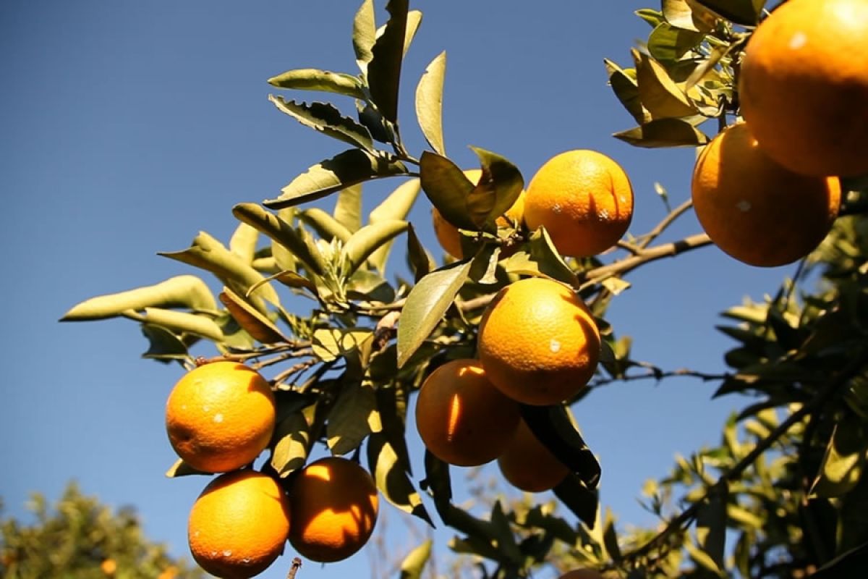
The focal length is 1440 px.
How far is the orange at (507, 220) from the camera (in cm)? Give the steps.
Endpoints: (438, 243), (524, 190)
True size ≈ 7.1 cm
Size in pixels = √((524 - 438)² + (243 - 190)²) = 101 px
Distance from the camera = focal length × true size / size in pixels = 1440 × 7.1 / 101 = 101.2 cm
